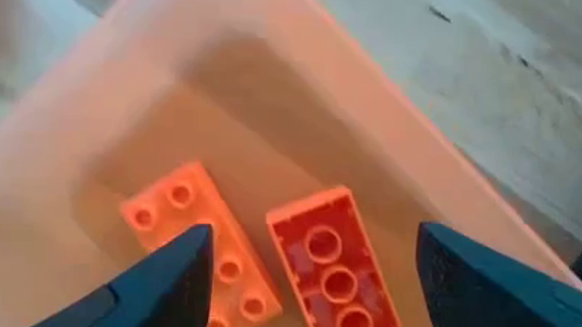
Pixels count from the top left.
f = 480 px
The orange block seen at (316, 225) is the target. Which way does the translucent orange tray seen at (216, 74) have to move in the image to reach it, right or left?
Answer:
Right
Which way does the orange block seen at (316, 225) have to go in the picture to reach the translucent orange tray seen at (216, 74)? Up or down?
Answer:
Up
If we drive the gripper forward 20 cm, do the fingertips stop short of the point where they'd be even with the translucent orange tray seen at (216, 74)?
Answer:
No
